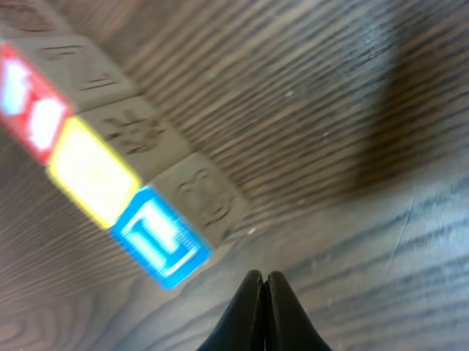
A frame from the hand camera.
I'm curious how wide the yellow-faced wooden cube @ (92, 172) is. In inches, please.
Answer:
Roughly 1.1in.
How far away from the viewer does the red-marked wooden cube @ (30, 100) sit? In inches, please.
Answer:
Roughly 4.0in.
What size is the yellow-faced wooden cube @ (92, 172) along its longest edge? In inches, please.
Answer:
Roughly 1.7in.
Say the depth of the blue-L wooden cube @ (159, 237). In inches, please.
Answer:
Roughly 4.0in.
